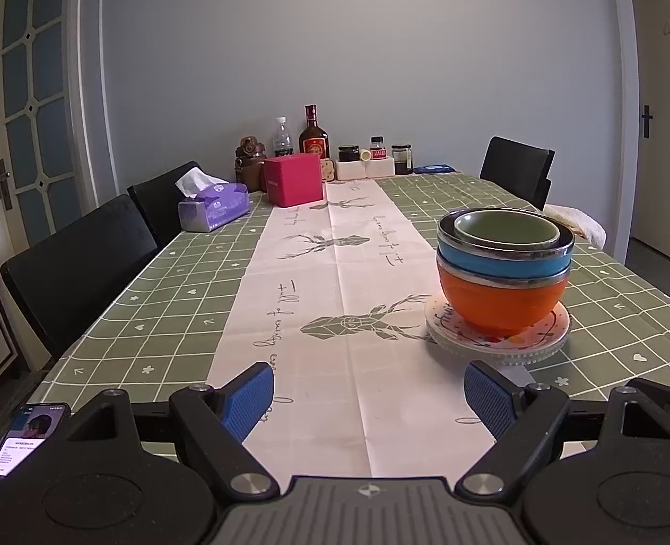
Any paper runner in view? yes
How far is point (505, 456) from me, looking through this camera? Use cm. 6.5 cm
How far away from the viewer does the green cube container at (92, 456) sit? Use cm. not found
